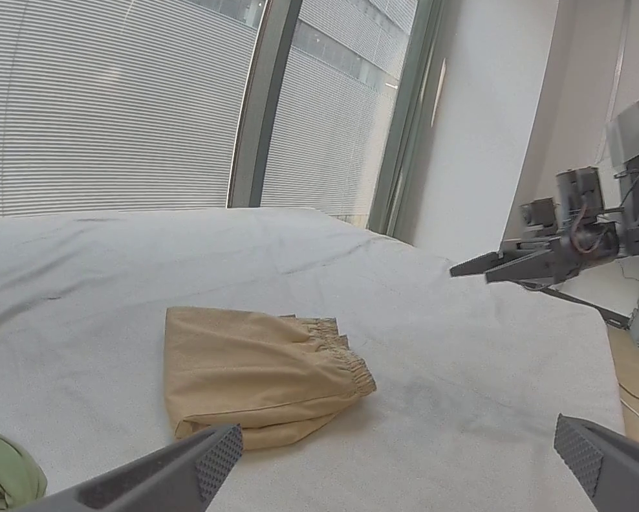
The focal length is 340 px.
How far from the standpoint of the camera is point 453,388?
18.29 inches

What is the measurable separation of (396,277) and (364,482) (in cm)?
68.0

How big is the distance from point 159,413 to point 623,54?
10.756 feet

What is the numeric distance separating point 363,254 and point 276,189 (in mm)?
772

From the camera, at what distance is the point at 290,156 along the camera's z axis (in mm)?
1707

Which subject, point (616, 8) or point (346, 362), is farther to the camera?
point (616, 8)

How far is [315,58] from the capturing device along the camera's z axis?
159.7 centimetres

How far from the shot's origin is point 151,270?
705 mm

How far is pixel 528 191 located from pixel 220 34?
2.070 metres

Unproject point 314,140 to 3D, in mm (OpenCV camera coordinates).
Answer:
(-43, -626, 1796)

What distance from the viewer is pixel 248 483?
28.7 centimetres

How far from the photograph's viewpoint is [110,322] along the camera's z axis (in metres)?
0.491

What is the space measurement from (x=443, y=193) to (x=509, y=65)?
3.117 ft

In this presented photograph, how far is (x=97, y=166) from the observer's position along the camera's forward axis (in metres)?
1.130

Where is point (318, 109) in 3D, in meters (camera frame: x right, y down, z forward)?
(-0.025, -0.785, 1.739)

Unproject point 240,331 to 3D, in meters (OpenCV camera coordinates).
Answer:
(-0.113, 0.105, 0.475)

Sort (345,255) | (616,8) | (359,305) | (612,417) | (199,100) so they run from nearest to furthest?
(612,417) → (359,305) → (345,255) → (199,100) → (616,8)

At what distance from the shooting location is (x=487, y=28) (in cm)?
172.5

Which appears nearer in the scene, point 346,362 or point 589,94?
point 346,362

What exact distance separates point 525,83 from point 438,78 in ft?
1.880

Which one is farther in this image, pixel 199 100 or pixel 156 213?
pixel 199 100

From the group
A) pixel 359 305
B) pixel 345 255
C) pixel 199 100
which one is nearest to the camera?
pixel 359 305

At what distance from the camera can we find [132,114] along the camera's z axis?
116.6 cm
